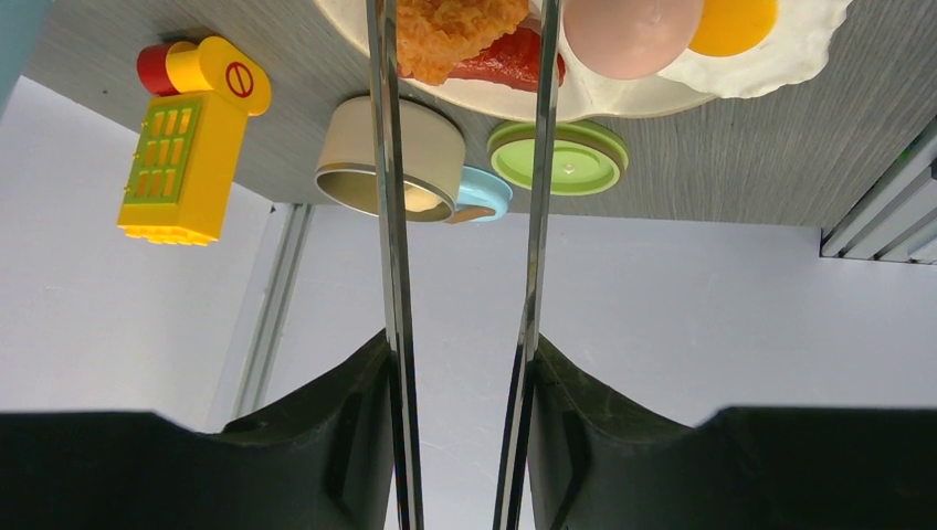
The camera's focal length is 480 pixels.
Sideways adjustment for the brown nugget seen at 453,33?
Left 0.3 centimeters
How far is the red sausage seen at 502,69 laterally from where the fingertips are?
Right 1.9 centimeters
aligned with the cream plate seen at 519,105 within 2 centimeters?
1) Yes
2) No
2)
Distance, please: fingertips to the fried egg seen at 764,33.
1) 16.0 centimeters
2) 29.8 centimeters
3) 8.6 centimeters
1)
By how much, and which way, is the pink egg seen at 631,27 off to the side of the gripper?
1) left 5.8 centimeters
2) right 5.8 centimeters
2)
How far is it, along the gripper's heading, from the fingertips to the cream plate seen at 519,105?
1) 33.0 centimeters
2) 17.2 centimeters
2)
